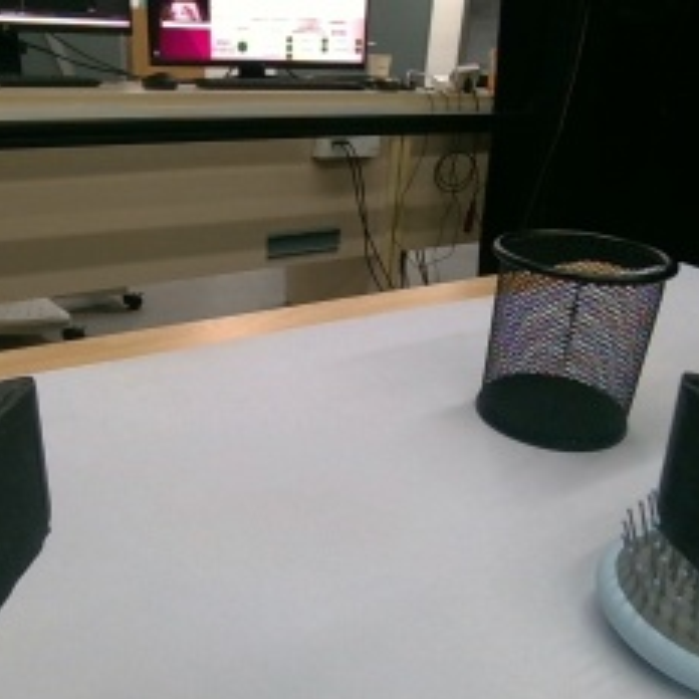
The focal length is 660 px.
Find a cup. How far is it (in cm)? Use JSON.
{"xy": [579, 278], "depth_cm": 30.6}
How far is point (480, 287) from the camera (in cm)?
65.2
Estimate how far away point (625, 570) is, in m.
0.235
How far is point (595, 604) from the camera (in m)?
0.247
